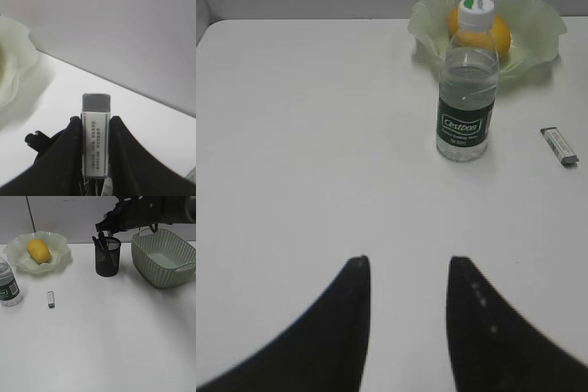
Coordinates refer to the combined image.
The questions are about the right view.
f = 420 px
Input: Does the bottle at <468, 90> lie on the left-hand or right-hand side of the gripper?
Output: right
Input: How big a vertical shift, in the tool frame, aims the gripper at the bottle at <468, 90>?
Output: up: 0.010 m
